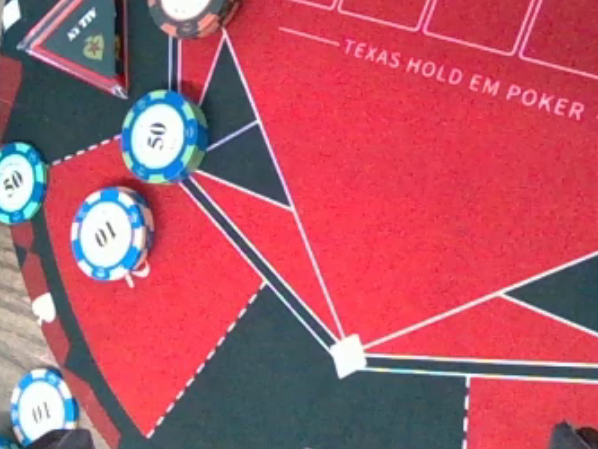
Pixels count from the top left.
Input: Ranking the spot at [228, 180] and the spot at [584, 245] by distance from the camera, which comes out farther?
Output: The spot at [228, 180] is further away.
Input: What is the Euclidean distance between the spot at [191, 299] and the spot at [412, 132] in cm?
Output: approx 11.5 cm
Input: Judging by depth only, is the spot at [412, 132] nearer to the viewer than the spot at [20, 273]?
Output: yes
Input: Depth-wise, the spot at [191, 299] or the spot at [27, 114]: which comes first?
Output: The spot at [191, 299].
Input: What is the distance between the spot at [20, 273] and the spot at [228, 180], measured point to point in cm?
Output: About 12.6 cm, straight-line.
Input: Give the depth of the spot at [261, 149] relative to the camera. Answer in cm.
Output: Roughly 28.6 cm.
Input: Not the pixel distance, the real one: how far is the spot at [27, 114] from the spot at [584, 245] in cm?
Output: Around 26.4 cm, point to point.
